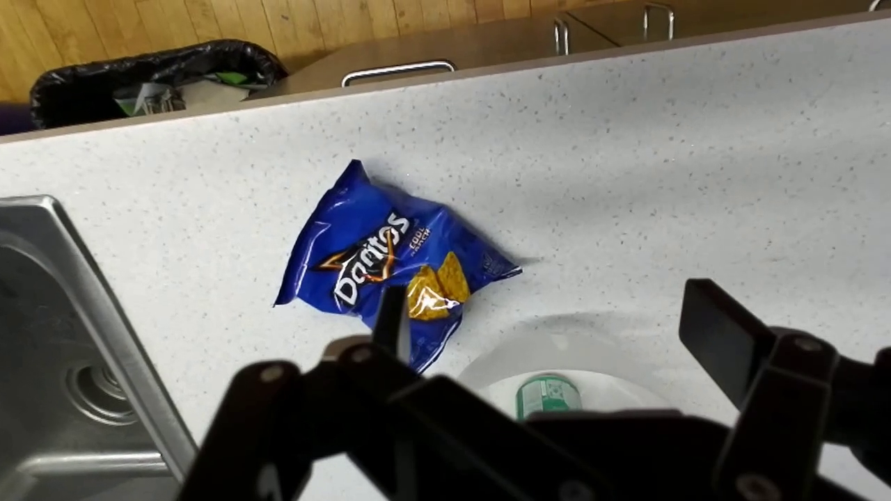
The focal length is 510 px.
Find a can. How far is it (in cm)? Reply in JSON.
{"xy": [548, 392], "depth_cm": 42.0}
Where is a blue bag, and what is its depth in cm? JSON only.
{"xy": [381, 239], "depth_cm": 36.4}
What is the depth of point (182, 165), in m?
0.378
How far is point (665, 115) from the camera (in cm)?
33.4
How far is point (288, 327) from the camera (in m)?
0.443
